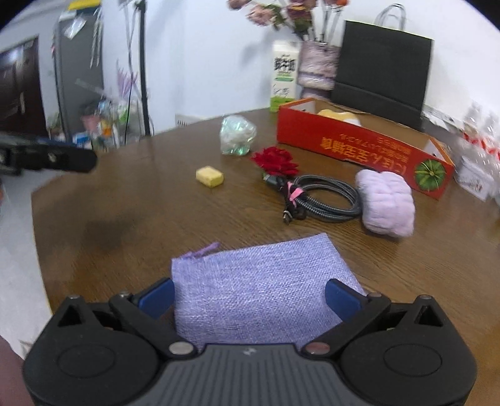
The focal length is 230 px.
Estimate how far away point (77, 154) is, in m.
0.12
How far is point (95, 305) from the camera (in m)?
0.08
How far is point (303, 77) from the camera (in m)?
0.55
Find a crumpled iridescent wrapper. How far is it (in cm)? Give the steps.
Position in the image: (236, 135)
Edges: (219, 135), (256, 135)
Size in pixels = 256 − 219 = 37 px
Real size ≈ 5.7 cm
Distance = focal length × real size ÷ size in pixels = 230 × 5.7 ÷ 37 = 35.4 cm
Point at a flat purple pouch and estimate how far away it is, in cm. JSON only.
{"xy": [259, 287], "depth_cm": 16.8}
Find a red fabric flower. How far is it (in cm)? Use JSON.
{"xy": [275, 160], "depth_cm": 28.5}
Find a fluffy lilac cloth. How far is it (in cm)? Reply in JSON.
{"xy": [386, 203], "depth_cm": 19.5}
